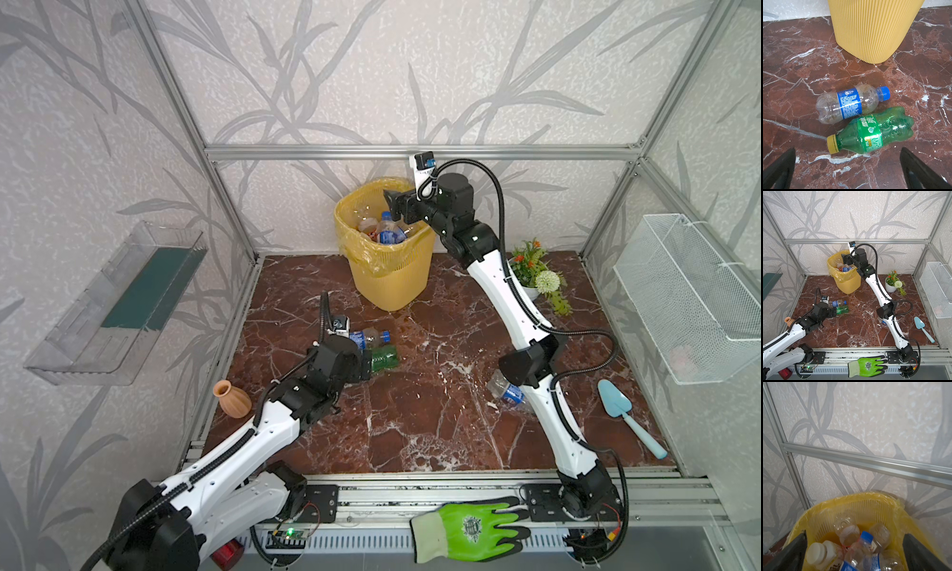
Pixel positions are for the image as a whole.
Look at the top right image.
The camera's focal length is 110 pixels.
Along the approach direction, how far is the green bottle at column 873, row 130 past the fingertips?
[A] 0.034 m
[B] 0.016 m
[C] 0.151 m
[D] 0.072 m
[D] 0.072 m
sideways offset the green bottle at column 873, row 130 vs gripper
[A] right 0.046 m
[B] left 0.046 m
[A] right 0.046 m
